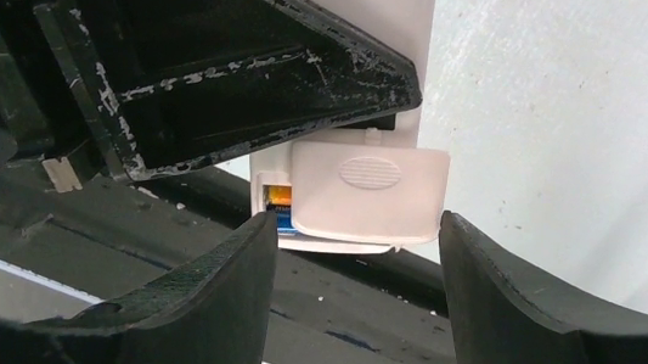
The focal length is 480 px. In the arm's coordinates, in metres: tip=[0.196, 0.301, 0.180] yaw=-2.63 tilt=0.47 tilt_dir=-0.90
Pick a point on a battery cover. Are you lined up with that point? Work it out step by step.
Battery cover: at (368, 191)
Where the gripper would land: (359, 210)
Error right in the image ≈ 0.003 m
Error up in the image ≈ 0.006 m
Image right, in the arm's axes = (cos(yaw), sin(yaw)) = (cos(-2.63), sin(-2.63)) = (-0.872, -0.490)
Image up, in the arm's axes = (-sin(yaw), cos(yaw)) = (0.490, -0.872)
Move = error right × image right + error up × image up = 0.003 × (-0.872, -0.490) + 0.006 × (0.490, -0.872) = (0.000, -0.007) m
Goal = tip + move = (0.196, 0.301) + (0.000, -0.007) = (0.196, 0.294) m
Distance to move = √(0.000² + (-0.007)²) = 0.007 m
Lined up (within 0.02 m)? 0.007 < 0.02, so yes
